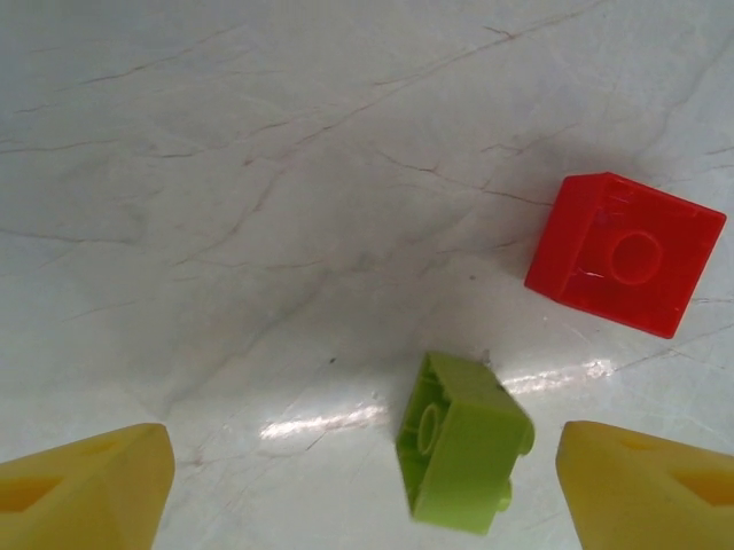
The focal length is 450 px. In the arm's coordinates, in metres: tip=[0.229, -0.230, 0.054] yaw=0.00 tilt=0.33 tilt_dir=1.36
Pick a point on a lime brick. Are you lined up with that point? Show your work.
Lime brick: at (465, 456)
Spot straight below the gripper: (353, 380)
Gap right in the image: about 0.023 m
Gap up in the image: about -0.007 m
Image right, in the arm's axes = (cos(yaw), sin(yaw)) = (cos(0.00), sin(0.00)) = (1.000, 0.000)
Image up, in the arm's axes = (-sin(yaw), cos(yaw)) = (0.000, 1.000)
Move = gap right * image right + gap up * image up = 0.023 * (1.000, 0.000) + (-0.007) * (0.000, 1.000) = (0.023, -0.007) m
Goal = tip + move = (0.229, -0.230) + (0.023, -0.007) = (0.252, -0.237) m
Distance to move = sqrt(0.023^2 + (-0.007)^2) = 0.024 m
Lined up (within 0.02 m)? 0.024 >= 0.02, so no
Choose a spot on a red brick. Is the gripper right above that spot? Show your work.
Red brick: at (625, 254)
Spot straight below the gripper: (353, 380)
Gap right in the image: about 0.065 m
Gap up in the image: about 0.037 m
Image right, in the arm's axes = (cos(yaw), sin(yaw)) = (cos(0.00), sin(0.00)) = (1.000, 0.000)
Image up, in the arm's axes = (-sin(yaw), cos(yaw)) = (0.000, 1.000)
Move = gap right * image right + gap up * image up = 0.065 * (1.000, 0.000) + 0.037 * (0.000, 1.000) = (0.065, 0.037) m
Goal = tip + move = (0.229, -0.230) + (0.065, 0.037) = (0.294, -0.193) m
Distance to move = sqrt(0.065^2 + 0.037^2) = 0.075 m
Lined up (within 0.02 m)? 0.075 >= 0.02, so no
